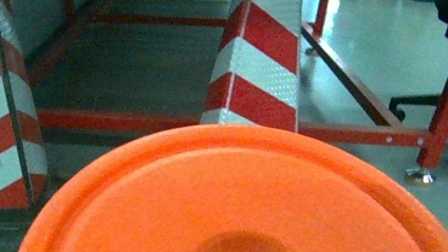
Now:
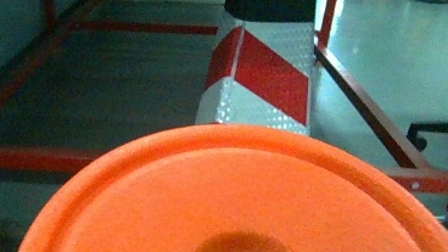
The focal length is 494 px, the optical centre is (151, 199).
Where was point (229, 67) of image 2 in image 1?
[238, 29]
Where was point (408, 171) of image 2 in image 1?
[383, 127]
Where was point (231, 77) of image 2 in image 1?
[241, 36]
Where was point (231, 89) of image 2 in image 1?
[241, 46]
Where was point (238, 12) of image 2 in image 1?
out of view
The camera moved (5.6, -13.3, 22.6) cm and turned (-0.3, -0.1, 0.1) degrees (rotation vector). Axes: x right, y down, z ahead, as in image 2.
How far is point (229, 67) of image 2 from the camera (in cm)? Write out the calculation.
Match in image 1: (238, 29)
Lens distortion: small
Without the rotation = (238, 29) rotated by (0.3, 0.1, -0.1) degrees = (239, 26)
Shift in y = 26 - 67 = -41 px
Pixels from centre = 26 - 199 = -173 px
Depth = (focal length * move down - pixels from centre * move ahead) / shift = (494 * (-13.3) - (-173) * 22.6) / (-41) = (-6570.2 - (-3909.8)) / (-41) = -2660.4 / (-41) = 64.9 cm
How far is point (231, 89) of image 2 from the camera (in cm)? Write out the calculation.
Match in image 1: (241, 46)
Lens distortion: small
Without the rotation = (241, 46) rotated by (0.3, 0.1, -0.1) degrees = (242, 43)
Shift in y = 43 - 89 = -46 px
Pixels from centre = 43 - 199 = -156 px
Depth = (focal length * move down - pixels from centre * move ahead) / shift = (494 * (-13.3) - (-156) * 22.6) / (-46) = (-6570.2 - (-3525.6)) / (-46) = -3044.6 / (-46) = 66.2 cm
